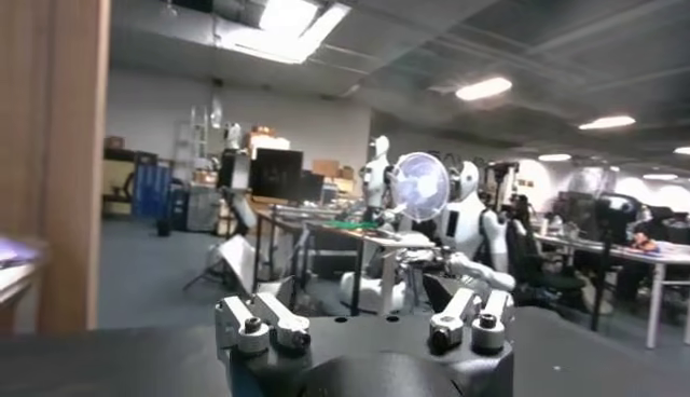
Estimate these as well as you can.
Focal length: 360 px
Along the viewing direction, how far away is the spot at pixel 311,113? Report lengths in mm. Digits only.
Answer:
7804
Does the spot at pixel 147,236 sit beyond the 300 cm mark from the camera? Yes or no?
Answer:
yes
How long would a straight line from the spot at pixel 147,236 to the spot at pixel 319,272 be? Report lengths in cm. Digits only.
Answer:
285
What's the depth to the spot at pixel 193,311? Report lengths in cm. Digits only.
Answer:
267
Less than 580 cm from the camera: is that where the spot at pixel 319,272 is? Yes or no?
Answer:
yes
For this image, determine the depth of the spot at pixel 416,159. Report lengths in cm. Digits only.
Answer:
183
